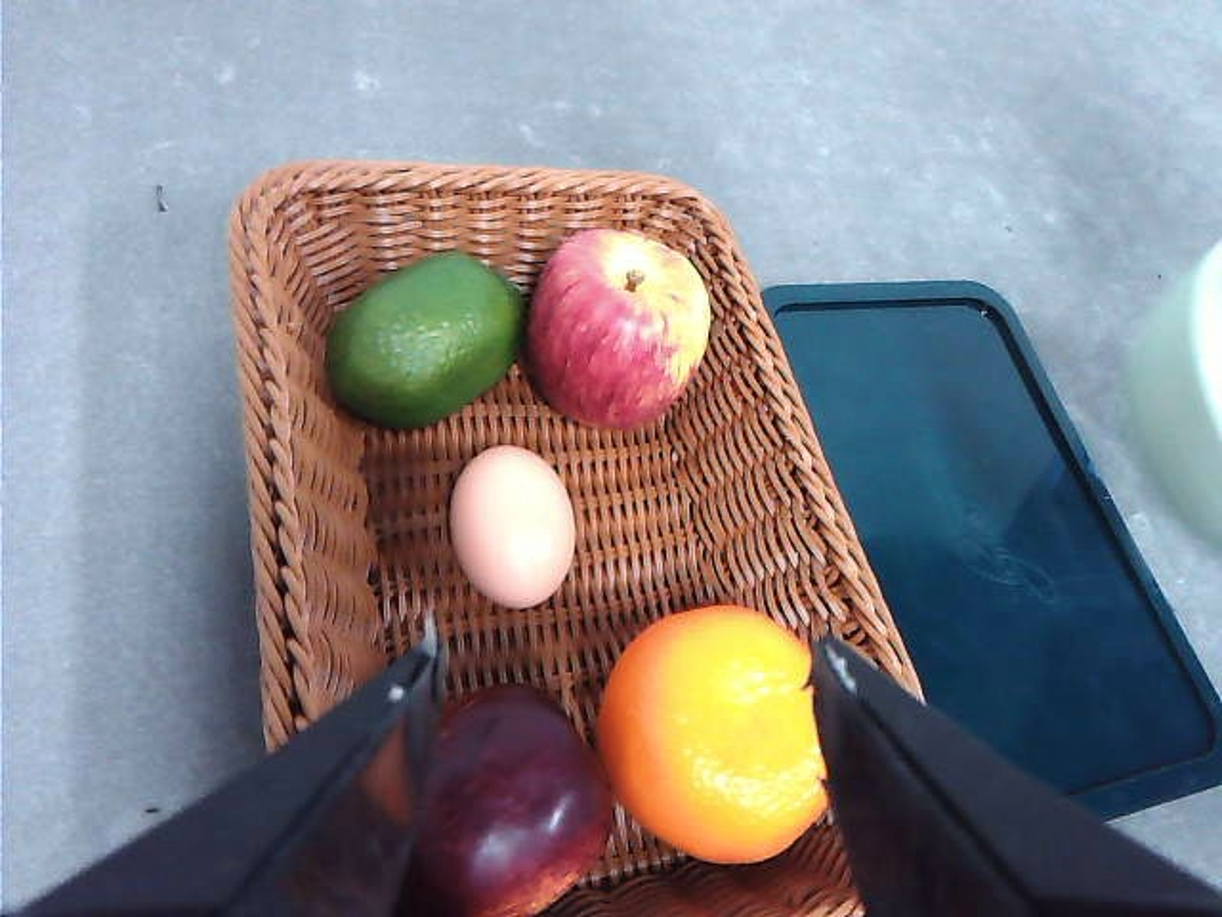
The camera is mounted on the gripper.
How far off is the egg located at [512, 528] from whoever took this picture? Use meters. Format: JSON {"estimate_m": 0.295}
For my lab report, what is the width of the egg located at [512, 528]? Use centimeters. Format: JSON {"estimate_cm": 4.3}
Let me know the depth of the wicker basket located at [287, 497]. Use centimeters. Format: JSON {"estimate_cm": 26.1}
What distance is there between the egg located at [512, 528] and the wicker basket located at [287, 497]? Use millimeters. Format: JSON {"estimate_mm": 72}
